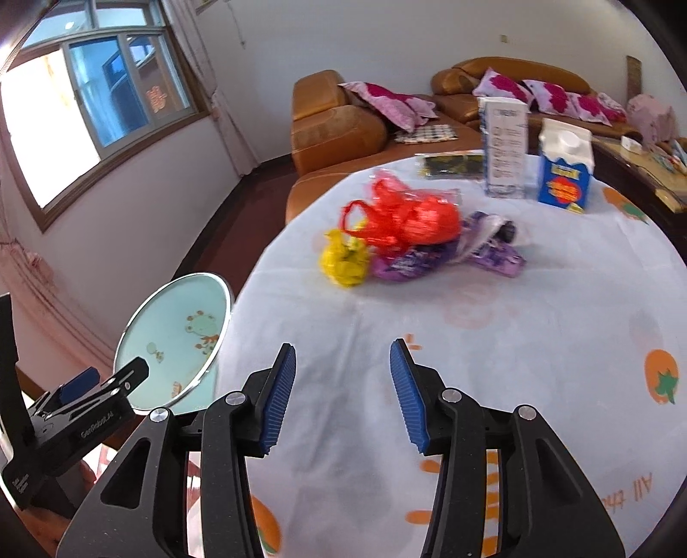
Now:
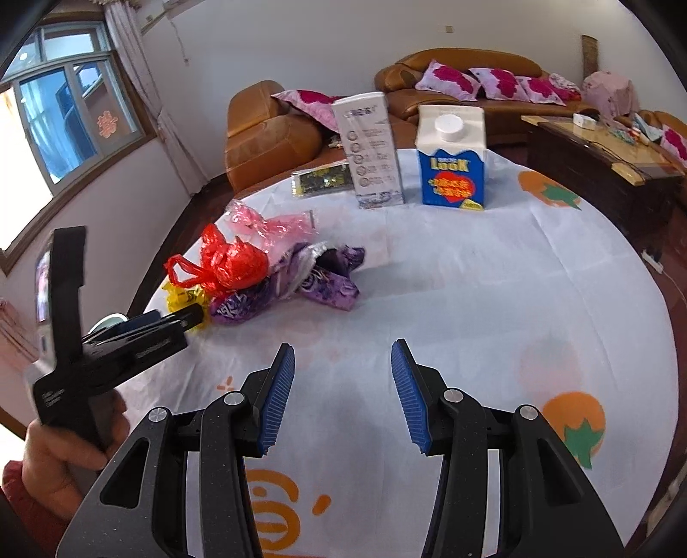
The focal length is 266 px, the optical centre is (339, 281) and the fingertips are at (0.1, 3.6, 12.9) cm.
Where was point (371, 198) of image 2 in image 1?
[498, 189]
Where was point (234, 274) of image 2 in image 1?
[439, 226]
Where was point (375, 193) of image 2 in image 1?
[503, 185]
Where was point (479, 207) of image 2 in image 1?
[581, 210]
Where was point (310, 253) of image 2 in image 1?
[491, 221]
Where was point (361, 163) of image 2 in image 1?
[498, 156]
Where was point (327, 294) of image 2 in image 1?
[496, 261]
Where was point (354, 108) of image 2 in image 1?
[501, 108]
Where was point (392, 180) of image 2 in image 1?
[518, 176]
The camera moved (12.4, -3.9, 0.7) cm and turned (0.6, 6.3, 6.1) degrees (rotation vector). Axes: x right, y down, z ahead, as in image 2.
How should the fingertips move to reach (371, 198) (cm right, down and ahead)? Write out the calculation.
Same point in image 1: (498, 189)
Lens distortion: too large to triangulate
Depth by eye ≈ 29.6 cm
Right of the camera ≈ 3.6 cm
Down from the camera ≈ -9.6 cm
From the fingertips = (right, down, depth) - fingertips = (3.6, -9.6, 29.6) - (0.1, 3.6, 12.9) = (3.5, -13.2, 16.7) cm
Is that point where the fingertips would close? no
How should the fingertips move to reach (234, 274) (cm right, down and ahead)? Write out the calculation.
Same point in image 1: (439, 226)
Lens distortion: small
Corrected for the turn = (439, 226) rotated by (-0.6, -6.3, -6.1) degrees = (401, 222)
Shift in x = 401 - 234 = 167 px
Pixels from centre = 401 - 339 = 62 px
Depth = (focal length * move right - pixels from centre * move ahead) / shift = (266 * 12.4 - 62 * 0.7) / 167 = (3298.4 - 43.4) / 167 = 3255 / 167 = 19.5 cm
Right of the camera ≈ -8.2 cm
Down from the camera ≈ -0.6 cm
From the fingertips = (right, down, depth) - fingertips = (-8.2, -0.6, 19.5) - (0.1, 3.6, 12.9) = (-8.3, -4.2, 6.6) cm
Is that point where the fingertips would close? no
